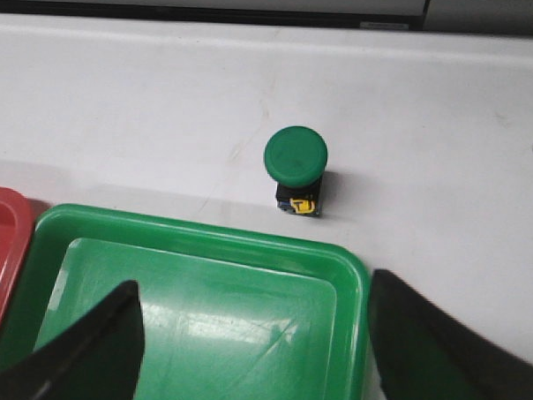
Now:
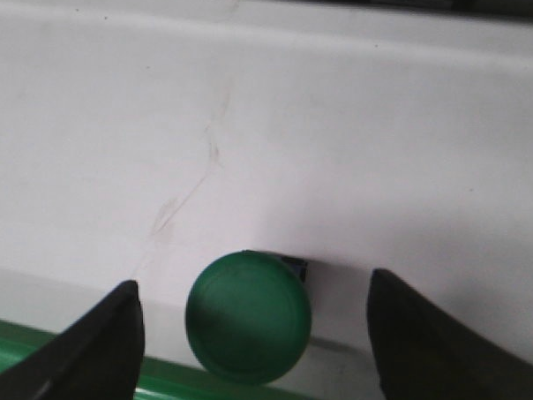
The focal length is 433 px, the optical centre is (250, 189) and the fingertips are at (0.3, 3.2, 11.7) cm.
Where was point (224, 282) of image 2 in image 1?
[283, 137]
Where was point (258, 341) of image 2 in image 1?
[301, 161]
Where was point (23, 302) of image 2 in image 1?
[147, 204]
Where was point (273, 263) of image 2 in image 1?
[308, 129]
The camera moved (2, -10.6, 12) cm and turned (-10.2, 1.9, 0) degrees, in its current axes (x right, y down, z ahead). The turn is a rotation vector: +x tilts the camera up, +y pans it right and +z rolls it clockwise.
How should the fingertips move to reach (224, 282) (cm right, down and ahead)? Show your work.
Match in image 1: (283, 137)
Lens distortion: small
Corrected for the turn = (283, 137) rotated by (10.2, -1.9, 0) degrees = (270, 56)
Parallax in y = 56 - 282 = -226 px
Pixels from centre = 56 - 189 = -133 px
Depth = (focal length × move down - pixels from centre × move ahead) / parallax = (433 × (-10.6) - (-133) × 12) / (-226) = (-4589.8 - (-1596)) / (-226) = -2993.8 / (-226) = 13.2 cm
Right of the camera = (x - centre x) × depth / focal length = (224 - 250) × 13.2 / 433 = -0.8 cm
Down from the camera = (y - centre y) × depth / focal length = (282 - 189) × 13.2 / 433 = 2.8 cm
Offset = (right, down, depth) - fingertips = (-0.8, 2.8, 13.2) - (0.3, 3.2, 11.7) = (-1.1, -0.4, 1.5) cm
If I closed now, would that point be between the fingertips? no
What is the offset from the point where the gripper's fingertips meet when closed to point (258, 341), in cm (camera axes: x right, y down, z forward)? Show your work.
Match in image 1: (301, 161)
Lens distortion: small
Corrected for the turn = (301, 161) rotated by (10.2, -1.9, 0) degrees = (288, 82)
Parallax in y = 82 - 341 = -259 px
Pixels from centre = 82 - 189 = -107 px
Depth = (focal length × move down - pixels from centre × move ahead) / parallax = (433 × (-10.6) - (-107) × 12) / (-259) = (-4589.8 - (-1284)) / (-259) = -3305.8 / (-259) = 12.8 cm
Right of the camera = (x - centre x) × depth / focal length = (258 - 250) × 12.8 / 433 = 0.2 cm
Down from the camera = (y - centre y) × depth / focal length = (341 - 189) × 12.8 / 433 = 4.5 cm
Offset = (right, down, depth) - fingertips = (0.2, 4.5, 12.8) - (0.3, 3.2, 11.7) = (-0.1, 1.3, 1.1) cm
If I closed now, would that point be between the fingertips? maybe
